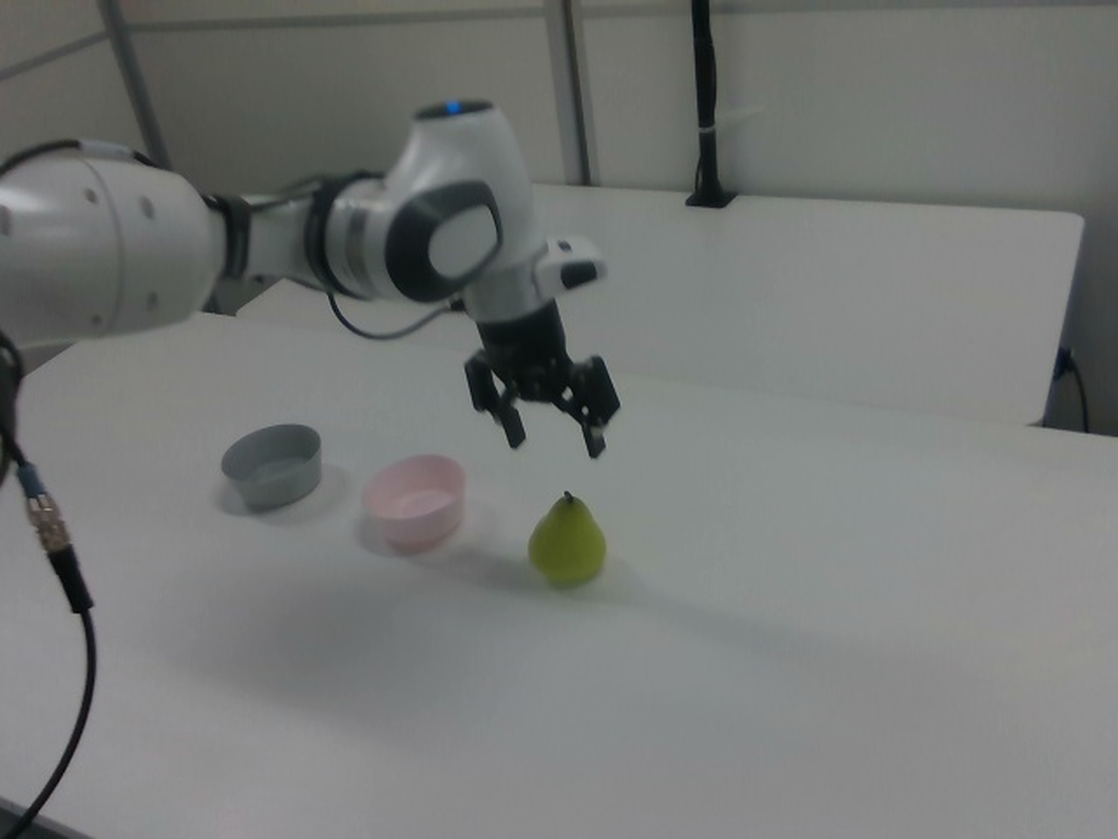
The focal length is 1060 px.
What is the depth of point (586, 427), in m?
0.974
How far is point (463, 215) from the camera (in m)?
0.806
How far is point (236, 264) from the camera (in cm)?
80.6
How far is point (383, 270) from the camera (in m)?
0.795
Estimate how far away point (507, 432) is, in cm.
103.6
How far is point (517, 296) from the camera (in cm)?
89.5
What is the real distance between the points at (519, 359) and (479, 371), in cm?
8.5
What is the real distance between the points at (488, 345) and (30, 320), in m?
0.417
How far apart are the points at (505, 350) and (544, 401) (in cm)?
7.5
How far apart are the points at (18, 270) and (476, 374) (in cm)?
48.3
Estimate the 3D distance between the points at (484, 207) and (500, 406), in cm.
24.7
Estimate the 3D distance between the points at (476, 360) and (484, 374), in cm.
1.6
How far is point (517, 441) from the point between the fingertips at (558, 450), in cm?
4.4
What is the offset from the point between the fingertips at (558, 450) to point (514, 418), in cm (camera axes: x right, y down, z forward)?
-4.3, -3.1, 0.9
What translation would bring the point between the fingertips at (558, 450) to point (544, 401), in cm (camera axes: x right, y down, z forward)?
-1.3, -4.7, -4.7
